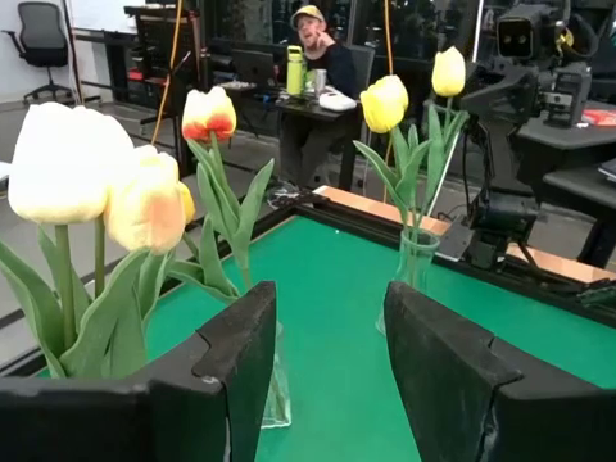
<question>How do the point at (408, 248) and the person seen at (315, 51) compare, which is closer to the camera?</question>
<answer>point at (408, 248)</answer>
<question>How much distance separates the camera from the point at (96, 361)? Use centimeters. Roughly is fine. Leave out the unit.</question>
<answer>18</answer>
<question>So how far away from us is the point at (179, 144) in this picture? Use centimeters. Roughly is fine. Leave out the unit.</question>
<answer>302</answer>
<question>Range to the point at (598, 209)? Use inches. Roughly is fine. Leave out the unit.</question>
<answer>36</answer>
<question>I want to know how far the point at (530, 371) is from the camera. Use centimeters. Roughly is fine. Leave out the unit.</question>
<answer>6</answer>
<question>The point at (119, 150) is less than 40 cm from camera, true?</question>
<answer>yes</answer>
